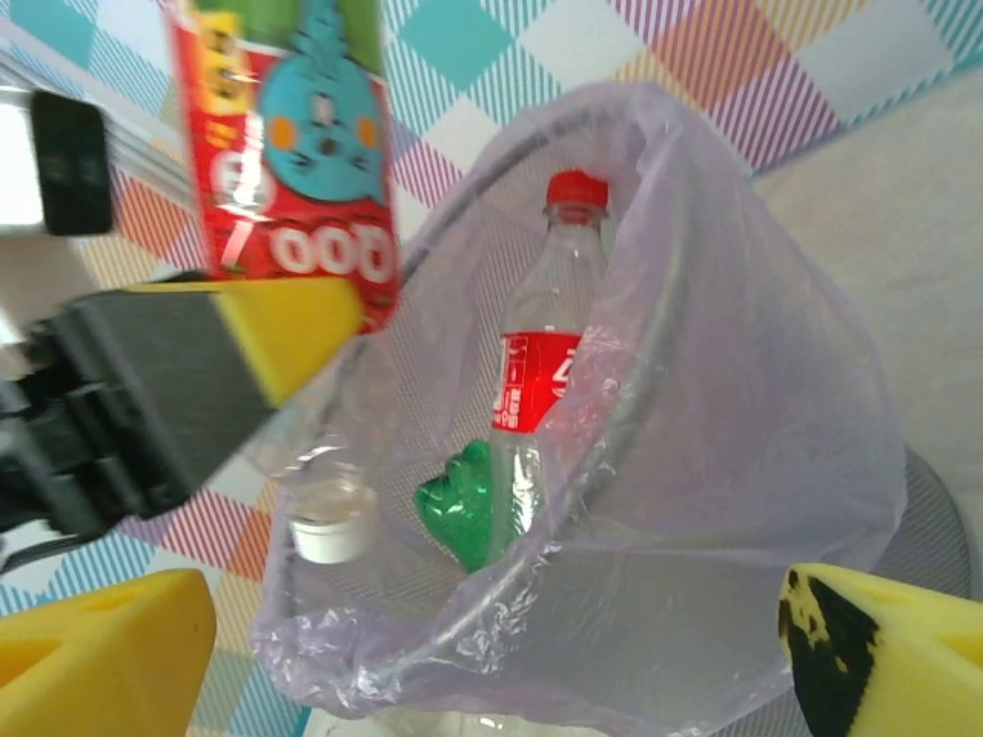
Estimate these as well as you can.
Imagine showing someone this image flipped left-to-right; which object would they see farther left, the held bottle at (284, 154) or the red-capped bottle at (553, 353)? The red-capped bottle.
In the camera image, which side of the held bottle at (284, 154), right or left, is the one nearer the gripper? Right.
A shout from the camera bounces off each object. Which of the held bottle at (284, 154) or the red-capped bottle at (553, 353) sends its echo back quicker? The held bottle.
